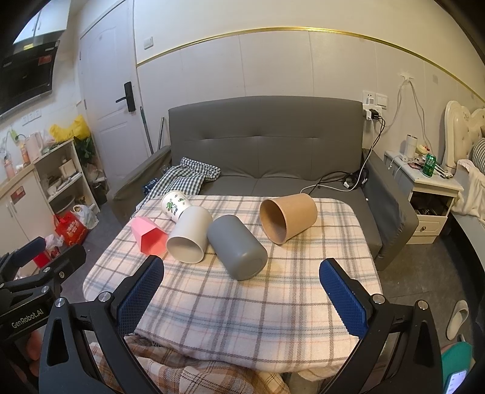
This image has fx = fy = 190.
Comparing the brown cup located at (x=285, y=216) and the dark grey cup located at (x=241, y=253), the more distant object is the brown cup.
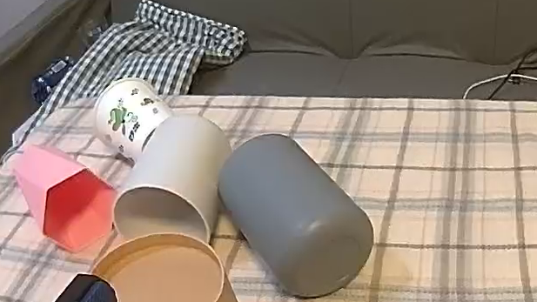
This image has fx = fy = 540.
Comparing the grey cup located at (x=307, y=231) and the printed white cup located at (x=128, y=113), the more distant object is the printed white cup.
